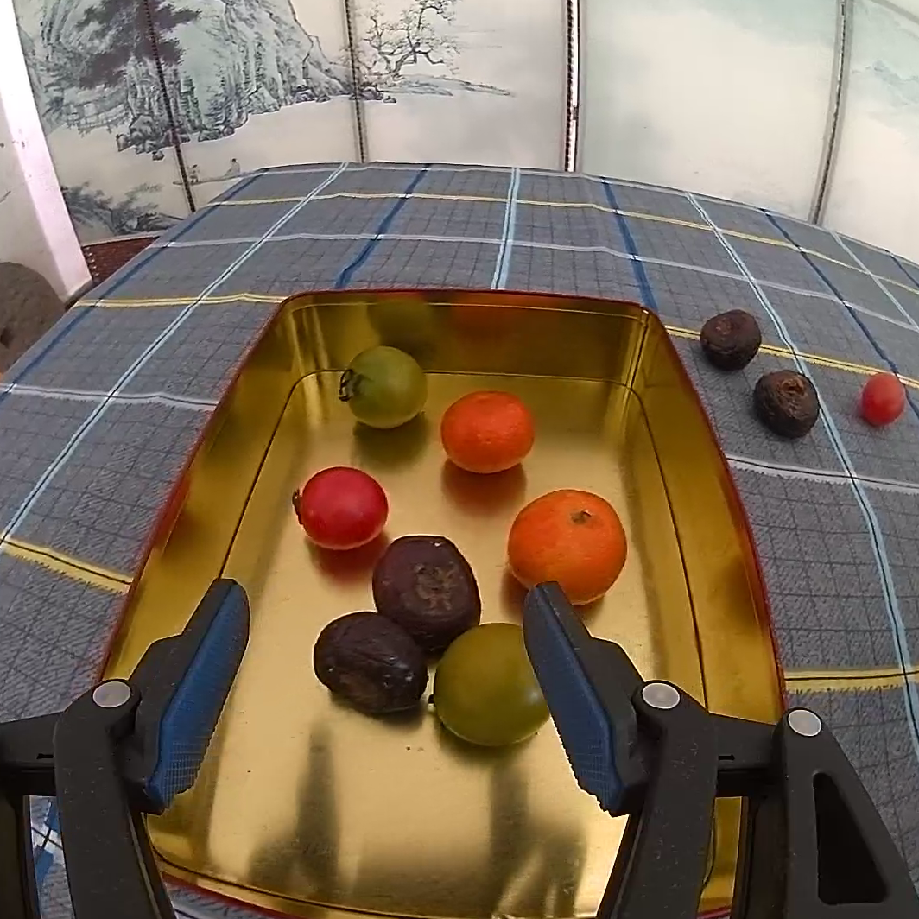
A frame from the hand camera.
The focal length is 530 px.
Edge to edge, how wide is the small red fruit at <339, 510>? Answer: 3.1cm
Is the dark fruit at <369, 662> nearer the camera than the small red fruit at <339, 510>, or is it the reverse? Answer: the dark fruit
